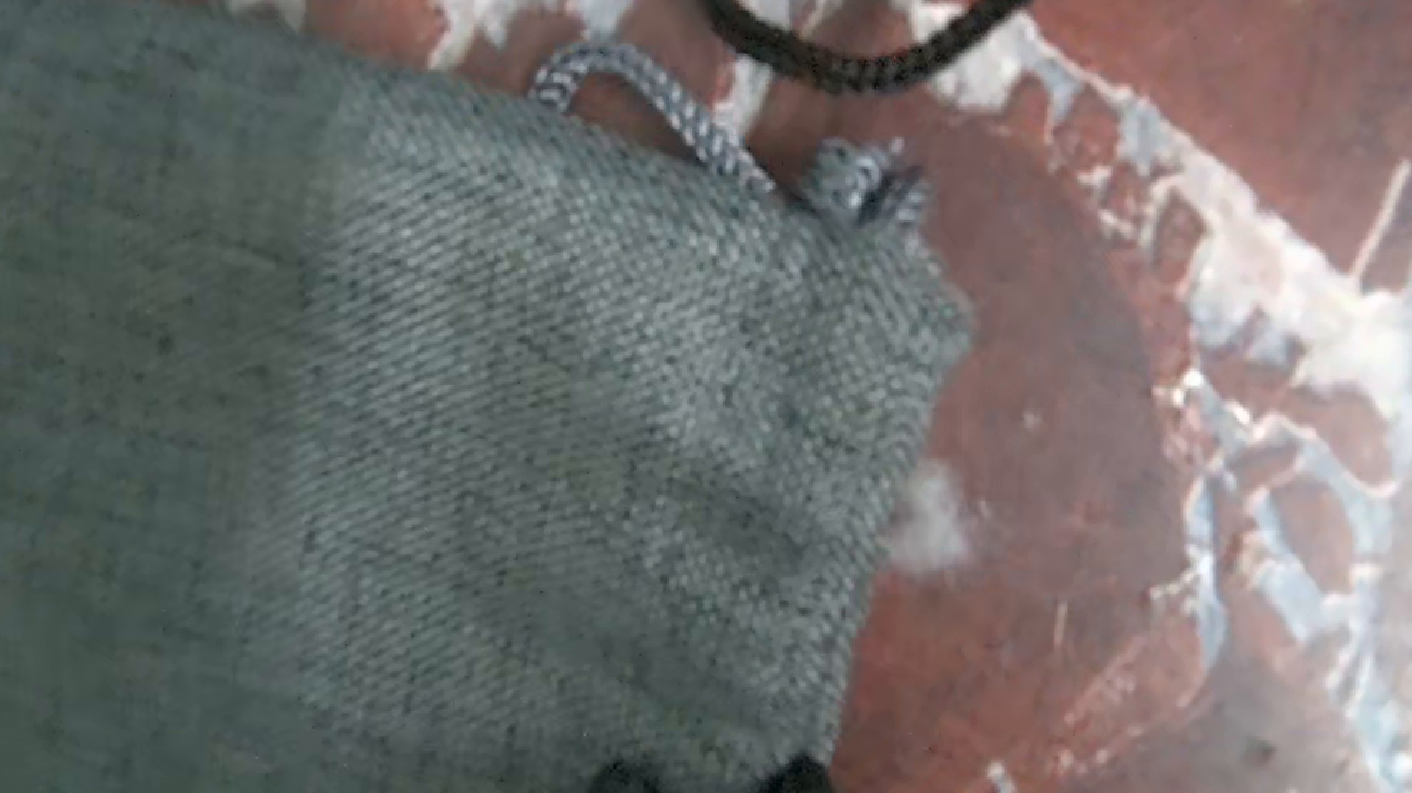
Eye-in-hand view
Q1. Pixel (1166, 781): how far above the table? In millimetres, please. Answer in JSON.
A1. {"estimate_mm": 0}

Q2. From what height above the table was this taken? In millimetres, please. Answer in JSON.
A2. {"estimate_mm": 96}

